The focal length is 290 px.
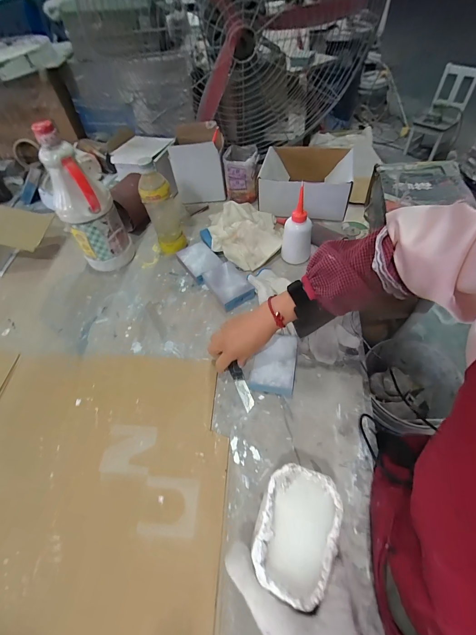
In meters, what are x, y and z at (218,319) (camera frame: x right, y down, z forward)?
(-0.039, 0.003, 0.570)

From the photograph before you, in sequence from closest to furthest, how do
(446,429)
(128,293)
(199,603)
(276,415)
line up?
(446,429), (199,603), (276,415), (128,293)

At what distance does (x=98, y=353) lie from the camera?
541 millimetres

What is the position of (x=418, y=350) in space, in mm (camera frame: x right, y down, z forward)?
(647, 119, 1045)

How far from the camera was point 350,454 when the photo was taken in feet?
1.353

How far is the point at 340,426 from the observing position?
0.438 meters

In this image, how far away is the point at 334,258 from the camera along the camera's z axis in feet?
1.232

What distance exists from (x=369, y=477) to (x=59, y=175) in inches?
27.25

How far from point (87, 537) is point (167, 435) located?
15.1 cm

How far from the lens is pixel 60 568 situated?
1.175ft

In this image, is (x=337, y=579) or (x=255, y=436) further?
(x=255, y=436)

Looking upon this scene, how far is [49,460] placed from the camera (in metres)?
0.435

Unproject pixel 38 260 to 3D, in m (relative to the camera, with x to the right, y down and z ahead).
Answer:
(-0.480, -0.136, 0.703)

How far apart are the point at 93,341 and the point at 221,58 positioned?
0.681 meters

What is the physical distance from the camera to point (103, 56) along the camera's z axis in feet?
2.510

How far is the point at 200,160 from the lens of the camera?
2.367 ft

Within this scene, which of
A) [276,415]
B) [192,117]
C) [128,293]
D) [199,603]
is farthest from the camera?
[192,117]

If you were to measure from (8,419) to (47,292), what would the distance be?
0.907 feet

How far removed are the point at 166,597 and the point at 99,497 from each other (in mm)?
146

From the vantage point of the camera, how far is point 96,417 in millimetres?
469

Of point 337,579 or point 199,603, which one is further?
point 199,603

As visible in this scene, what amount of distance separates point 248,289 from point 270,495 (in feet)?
1.180

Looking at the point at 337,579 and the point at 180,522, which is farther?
the point at 180,522
